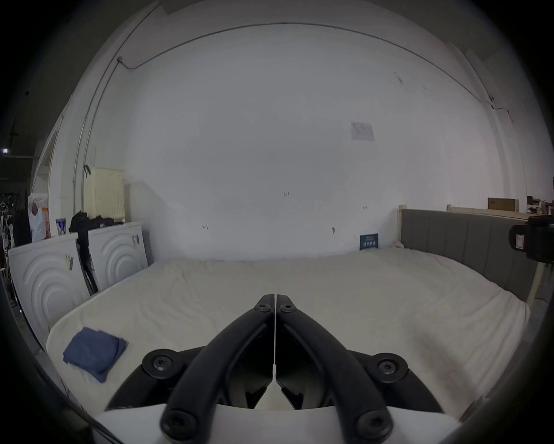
[INFO] distance from camera to the spot at (225,193) (centimetres): 117.2
[INFO] the spot at (405,138) rearward offset from the spot at (385,341) (centimetres): 78.4
[INFO] depth at the spot at (227,275) (centimetres): 85.9
[INFO] which farther the spot at (325,147) or the spot at (334,281): spot at (325,147)
